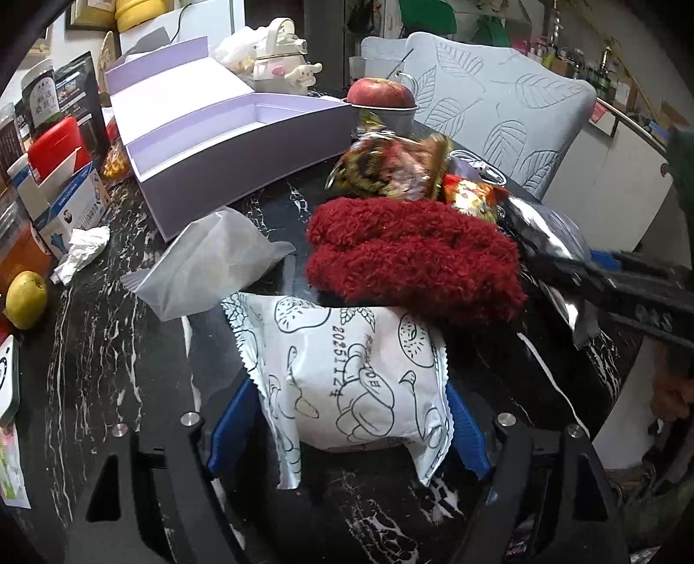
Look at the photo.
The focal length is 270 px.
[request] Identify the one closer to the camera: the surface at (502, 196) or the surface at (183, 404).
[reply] surface at (183, 404)
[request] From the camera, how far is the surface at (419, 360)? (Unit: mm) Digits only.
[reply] 92
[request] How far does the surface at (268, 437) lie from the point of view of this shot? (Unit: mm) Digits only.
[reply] 103
